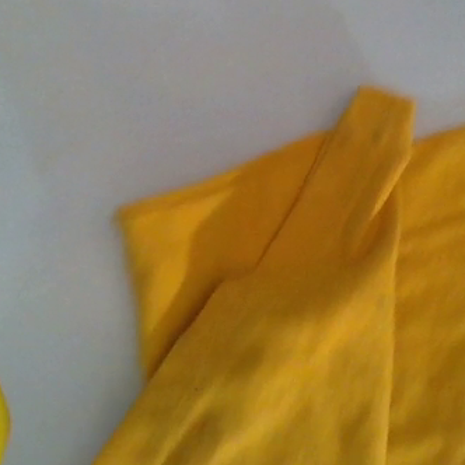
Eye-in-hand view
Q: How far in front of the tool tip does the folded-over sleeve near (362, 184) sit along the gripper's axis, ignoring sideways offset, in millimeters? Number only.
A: 120
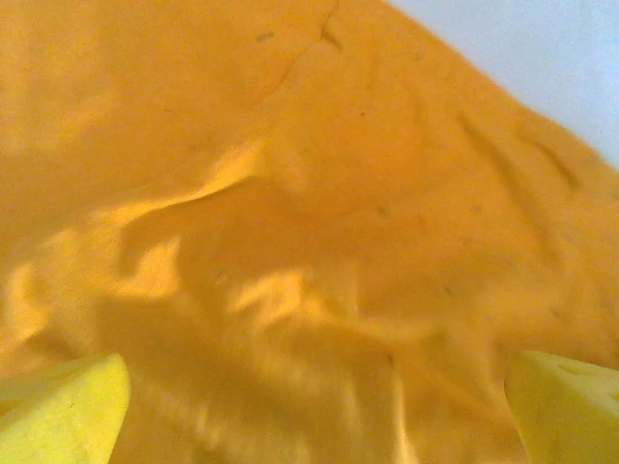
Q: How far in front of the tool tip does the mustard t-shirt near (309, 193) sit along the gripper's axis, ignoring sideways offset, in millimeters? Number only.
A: 67
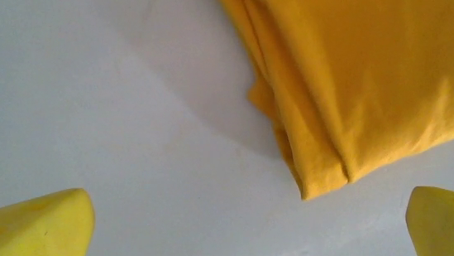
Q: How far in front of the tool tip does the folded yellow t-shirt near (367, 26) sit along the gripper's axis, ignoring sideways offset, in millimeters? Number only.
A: 149
